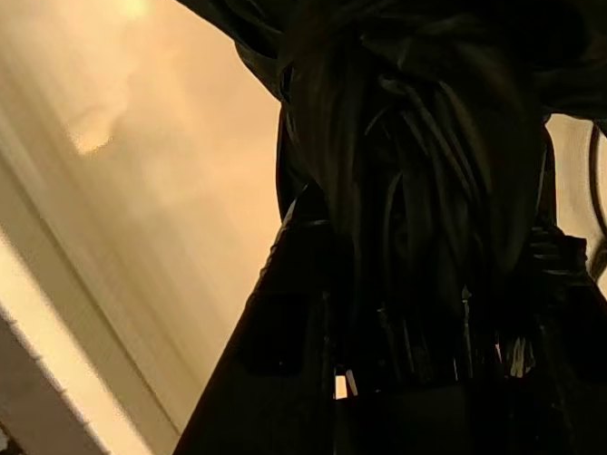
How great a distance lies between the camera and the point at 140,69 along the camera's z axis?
14.64 inches

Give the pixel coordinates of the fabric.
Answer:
(432,35)

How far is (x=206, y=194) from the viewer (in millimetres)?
406

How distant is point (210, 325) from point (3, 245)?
189 mm

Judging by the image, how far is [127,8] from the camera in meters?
0.359

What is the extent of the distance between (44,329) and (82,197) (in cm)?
12.6

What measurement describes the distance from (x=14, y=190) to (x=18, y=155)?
27 mm

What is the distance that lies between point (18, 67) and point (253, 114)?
0.455ft

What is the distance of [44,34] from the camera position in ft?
1.167

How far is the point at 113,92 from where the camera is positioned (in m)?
0.373

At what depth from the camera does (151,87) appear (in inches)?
14.84

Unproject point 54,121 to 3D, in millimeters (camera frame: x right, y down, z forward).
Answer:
(-150, -64, 372)

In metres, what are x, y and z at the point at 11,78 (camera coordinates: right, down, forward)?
(-0.169, -0.087, 0.358)

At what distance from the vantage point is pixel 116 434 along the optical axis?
0.991ft

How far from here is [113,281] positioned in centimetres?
39.3
